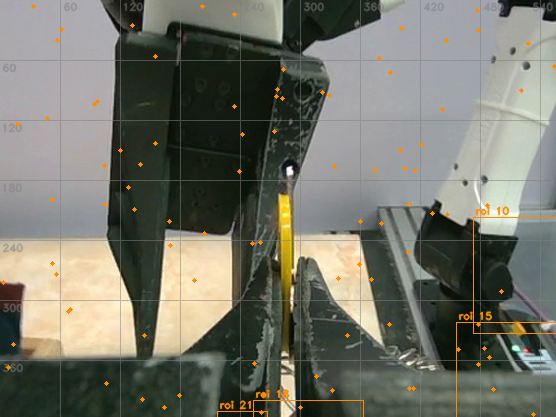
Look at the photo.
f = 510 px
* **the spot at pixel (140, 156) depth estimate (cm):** 20
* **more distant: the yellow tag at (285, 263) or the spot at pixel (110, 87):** spot at pixel (110, 87)
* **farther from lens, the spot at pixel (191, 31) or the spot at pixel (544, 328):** spot at pixel (544, 328)
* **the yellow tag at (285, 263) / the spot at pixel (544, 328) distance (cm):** 53
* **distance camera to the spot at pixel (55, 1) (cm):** 70
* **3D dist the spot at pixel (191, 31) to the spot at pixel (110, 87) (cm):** 61
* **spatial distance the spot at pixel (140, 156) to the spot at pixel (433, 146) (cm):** 66
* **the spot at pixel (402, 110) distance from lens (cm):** 76
